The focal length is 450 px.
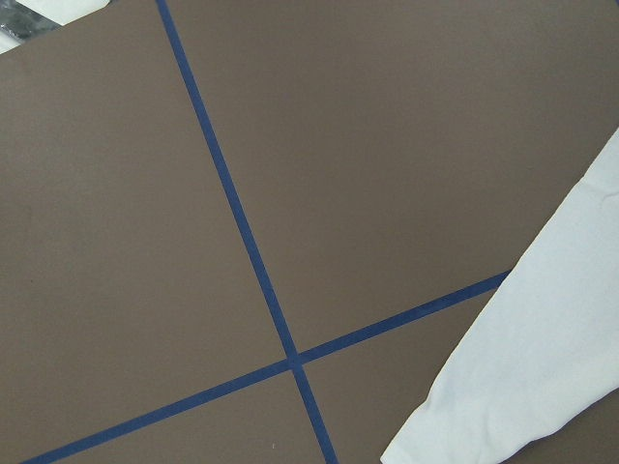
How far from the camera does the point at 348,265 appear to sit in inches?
15.90

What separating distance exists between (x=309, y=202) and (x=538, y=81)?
23.6cm

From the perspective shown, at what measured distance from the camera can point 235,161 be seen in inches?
16.80

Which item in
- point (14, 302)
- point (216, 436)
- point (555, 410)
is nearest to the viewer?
point (555, 410)

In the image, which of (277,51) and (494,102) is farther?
(277,51)

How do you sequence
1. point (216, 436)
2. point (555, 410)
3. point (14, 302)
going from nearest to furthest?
point (555, 410)
point (216, 436)
point (14, 302)

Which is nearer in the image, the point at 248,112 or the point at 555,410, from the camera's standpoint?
the point at 555,410

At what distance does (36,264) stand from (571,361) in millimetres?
489

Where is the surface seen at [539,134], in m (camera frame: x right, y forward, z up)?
(0.206, 0.404, 0.090)

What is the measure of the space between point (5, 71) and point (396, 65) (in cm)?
39.9

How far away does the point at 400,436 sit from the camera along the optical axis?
377 millimetres

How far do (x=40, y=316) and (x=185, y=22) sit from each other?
1.048 feet

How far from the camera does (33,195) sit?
441 mm

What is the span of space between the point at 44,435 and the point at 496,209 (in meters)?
0.46

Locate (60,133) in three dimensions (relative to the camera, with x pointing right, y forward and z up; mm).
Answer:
(-249, 448, 101)

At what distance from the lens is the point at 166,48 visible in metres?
0.45

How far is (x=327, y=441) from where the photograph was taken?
386 mm

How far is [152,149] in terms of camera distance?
0.44m

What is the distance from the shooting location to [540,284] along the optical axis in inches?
15.15

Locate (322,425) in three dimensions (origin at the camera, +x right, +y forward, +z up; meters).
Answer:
(0.011, 0.388, -0.165)

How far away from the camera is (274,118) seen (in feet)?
1.41

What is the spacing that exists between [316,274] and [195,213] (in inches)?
5.03

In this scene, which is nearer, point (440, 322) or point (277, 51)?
point (440, 322)
